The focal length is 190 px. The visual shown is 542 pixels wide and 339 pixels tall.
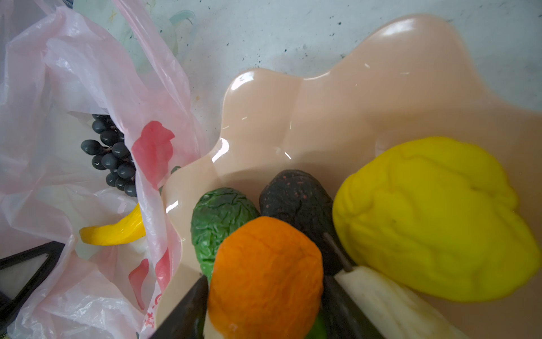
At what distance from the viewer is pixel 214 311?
0.07m

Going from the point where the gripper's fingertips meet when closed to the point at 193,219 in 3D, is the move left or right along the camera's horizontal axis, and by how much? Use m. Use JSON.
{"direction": "left", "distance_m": 0.049}

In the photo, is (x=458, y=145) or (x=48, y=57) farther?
(x=48, y=57)

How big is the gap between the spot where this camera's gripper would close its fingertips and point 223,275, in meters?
0.03

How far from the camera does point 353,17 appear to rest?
0.17 metres

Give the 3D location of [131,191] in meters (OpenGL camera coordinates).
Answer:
(-0.172, -0.015, -0.242)

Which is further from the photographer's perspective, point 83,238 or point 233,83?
point 83,238

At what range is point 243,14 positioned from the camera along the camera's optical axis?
22.0cm

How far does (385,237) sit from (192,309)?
8.1 centimetres

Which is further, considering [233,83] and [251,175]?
[251,175]

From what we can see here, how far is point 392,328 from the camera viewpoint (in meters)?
0.07

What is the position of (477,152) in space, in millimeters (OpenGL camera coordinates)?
(81, 10, -72)

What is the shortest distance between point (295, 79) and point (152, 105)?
0.12 metres

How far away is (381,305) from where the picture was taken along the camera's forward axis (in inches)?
3.07

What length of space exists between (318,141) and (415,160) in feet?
0.24

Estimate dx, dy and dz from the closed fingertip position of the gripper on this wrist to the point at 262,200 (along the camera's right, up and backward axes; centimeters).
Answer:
(-0.1, 3.6, -3.7)

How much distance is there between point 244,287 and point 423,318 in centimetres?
7.1

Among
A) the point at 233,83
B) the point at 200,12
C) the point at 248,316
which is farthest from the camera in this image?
the point at 200,12

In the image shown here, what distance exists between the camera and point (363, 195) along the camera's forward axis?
0.09m

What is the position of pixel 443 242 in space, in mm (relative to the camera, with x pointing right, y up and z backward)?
(62, -21, -66)

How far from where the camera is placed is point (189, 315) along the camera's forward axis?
6.9 centimetres

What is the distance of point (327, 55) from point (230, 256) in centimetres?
17.9

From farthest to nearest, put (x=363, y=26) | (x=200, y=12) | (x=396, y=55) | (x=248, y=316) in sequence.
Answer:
1. (x=200, y=12)
2. (x=363, y=26)
3. (x=396, y=55)
4. (x=248, y=316)

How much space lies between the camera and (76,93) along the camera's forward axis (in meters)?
0.21

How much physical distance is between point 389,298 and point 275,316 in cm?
4.9

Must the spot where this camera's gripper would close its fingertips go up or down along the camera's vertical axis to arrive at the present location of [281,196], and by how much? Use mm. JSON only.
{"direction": "up", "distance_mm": 40}

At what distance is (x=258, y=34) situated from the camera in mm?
208
